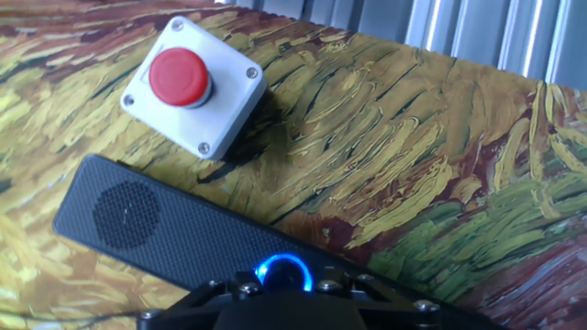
Compute the depth of the point at <274, 65> in camera coordinates. Use centimeters. Reply in plain English.

Its depth is about 33.3 centimetres.

If you measured from the camera, would the point at <181, 111> or the point at <239, 27> be closer? Reply in plain English.

It looks like the point at <181, 111> is nearer.

What is the depth value of the point at <372, 57> in centimeters? Reply in plain English.

33.2 centimetres from the camera.

Is the gap between the camera and the point at <331, 71> smaller than 60 centimetres? True or false?

true

Please tell me the depth of the point at <161, 200> as seen from the camera. Use centimeters. Reply in plain English.

It's roughly 28.0 centimetres from the lens.

what is distance of the point at <15, 129> to the camera
Use centimeters. Reply in plain English.

I'd say 33.7 centimetres.

